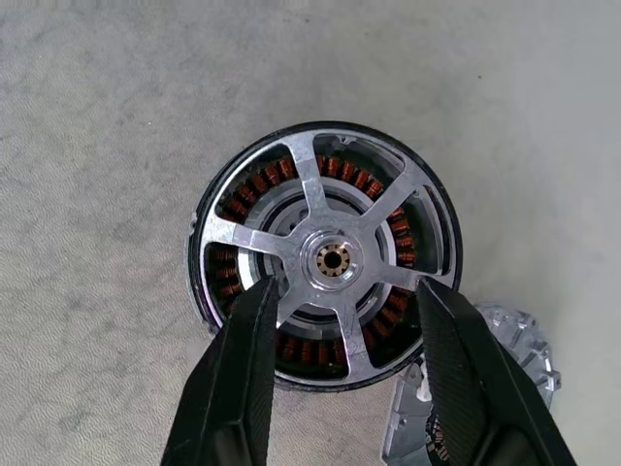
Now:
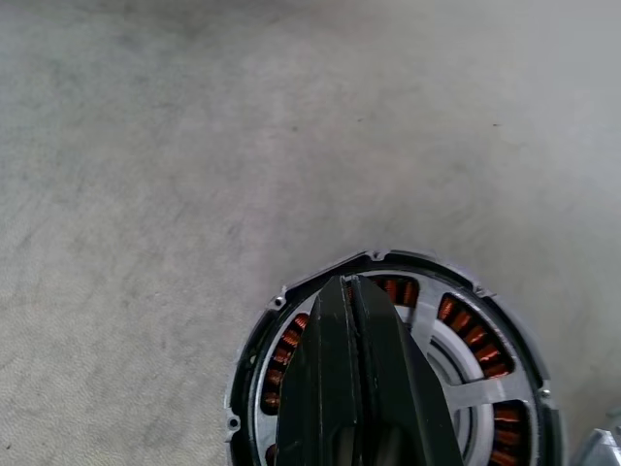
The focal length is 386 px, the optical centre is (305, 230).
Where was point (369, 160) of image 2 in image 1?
[363, 71]
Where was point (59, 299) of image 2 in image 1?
[61, 99]
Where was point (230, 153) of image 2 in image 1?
[244, 23]
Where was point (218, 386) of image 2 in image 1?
[185, 211]
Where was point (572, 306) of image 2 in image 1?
[482, 240]
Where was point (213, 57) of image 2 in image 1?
out of view
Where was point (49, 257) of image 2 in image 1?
[57, 60]
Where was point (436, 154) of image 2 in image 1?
[421, 86]
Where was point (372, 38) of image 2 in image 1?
out of view
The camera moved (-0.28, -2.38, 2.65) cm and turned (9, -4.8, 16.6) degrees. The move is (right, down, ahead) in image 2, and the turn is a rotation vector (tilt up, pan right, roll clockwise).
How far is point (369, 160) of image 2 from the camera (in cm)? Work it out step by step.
Same point in image 1: (363, 71)
Lens distortion: small
Without the rotation = (363, 71) rotated by (-9, 4.8, -16.6) degrees = (354, 122)
Parallax in y = 122 - 160 = -38 px
Pixels from centre = 122 - 230 = -108 px
Depth = (focal length · move down - pixels from centre · move ahead) / parallax = (386 · (-2.38) - (-108) · 2.65) / (-38) = (-918.68 - (-286.2)) / (-38) = -632.48 / (-38) = 16.6 cm
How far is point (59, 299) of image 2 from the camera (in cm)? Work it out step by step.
Same point in image 1: (61, 99)
Lens distortion: small
Without the rotation = (61, 99) rotated by (-9, 4.8, -16.6) degrees = (93, 232)
Parallax in y = 232 - 299 = -67 px
Pixels from centre = 232 - 230 = 2 px
Depth = (focal length · move down - pixels from centre · move ahead) / parallax = (386 · (-2.38) - 2 · 2.65) / (-67) = (-918.68 - 5.3) / (-67) = -923.98 / (-67) = 13.8 cm
